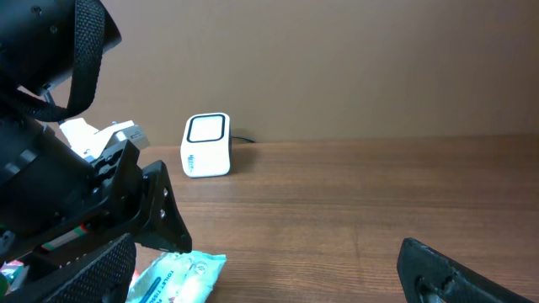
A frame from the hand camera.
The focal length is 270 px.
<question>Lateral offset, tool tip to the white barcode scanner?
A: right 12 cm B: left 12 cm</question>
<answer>B</answer>
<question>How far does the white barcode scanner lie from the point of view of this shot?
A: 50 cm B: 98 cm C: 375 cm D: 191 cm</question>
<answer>A</answer>
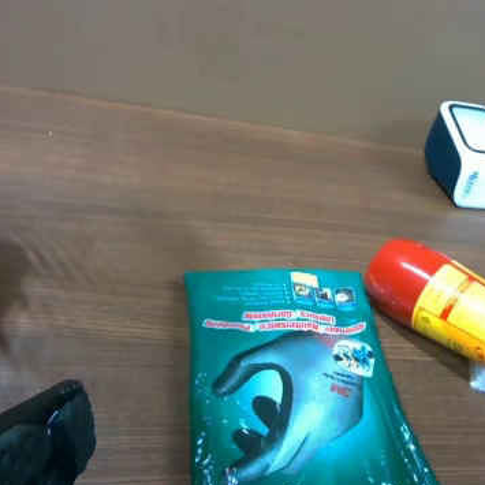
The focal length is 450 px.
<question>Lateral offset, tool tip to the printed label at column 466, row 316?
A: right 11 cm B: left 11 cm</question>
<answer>A</answer>
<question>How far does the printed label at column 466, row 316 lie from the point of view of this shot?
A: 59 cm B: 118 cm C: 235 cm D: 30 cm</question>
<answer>D</answer>
